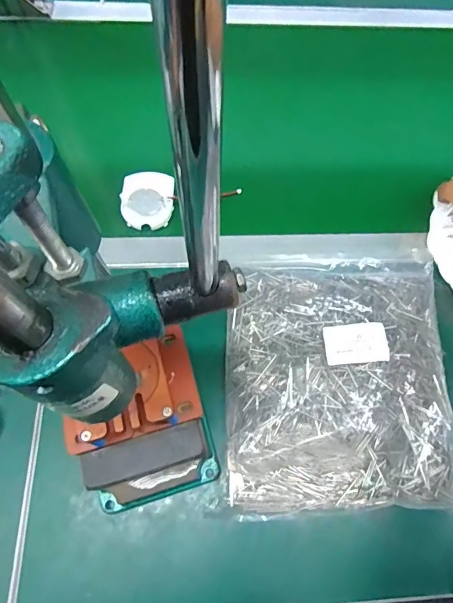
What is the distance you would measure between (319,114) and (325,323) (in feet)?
1.23

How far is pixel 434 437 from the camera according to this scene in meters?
0.37

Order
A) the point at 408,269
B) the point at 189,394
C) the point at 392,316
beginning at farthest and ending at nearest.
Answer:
the point at 408,269, the point at 392,316, the point at 189,394

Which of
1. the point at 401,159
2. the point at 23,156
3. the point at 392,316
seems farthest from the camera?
the point at 401,159

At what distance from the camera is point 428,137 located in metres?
0.61

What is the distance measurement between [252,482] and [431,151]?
0.53 meters

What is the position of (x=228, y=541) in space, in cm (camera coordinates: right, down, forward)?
(0.3, 22.0, 37.0)

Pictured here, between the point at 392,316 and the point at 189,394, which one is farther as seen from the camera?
the point at 392,316

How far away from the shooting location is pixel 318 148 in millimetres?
634

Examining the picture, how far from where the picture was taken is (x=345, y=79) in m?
0.63

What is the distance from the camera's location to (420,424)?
370 millimetres

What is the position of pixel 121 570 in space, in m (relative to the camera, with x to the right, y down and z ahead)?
(-0.091, 0.241, 0.370)

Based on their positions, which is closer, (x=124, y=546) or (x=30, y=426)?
(x=124, y=546)

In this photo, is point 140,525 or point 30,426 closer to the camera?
point 140,525

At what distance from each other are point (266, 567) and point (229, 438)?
118 mm

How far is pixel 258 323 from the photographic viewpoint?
1.405 ft

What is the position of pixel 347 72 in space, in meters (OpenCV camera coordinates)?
(0.183, -0.337, 0.631)

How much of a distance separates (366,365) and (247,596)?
23.3 centimetres

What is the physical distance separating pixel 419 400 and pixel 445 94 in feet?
1.57

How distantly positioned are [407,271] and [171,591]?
0.40 metres

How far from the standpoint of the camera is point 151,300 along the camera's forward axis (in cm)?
21.7

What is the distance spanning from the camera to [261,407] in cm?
40.3

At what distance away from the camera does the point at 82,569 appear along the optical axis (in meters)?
0.37
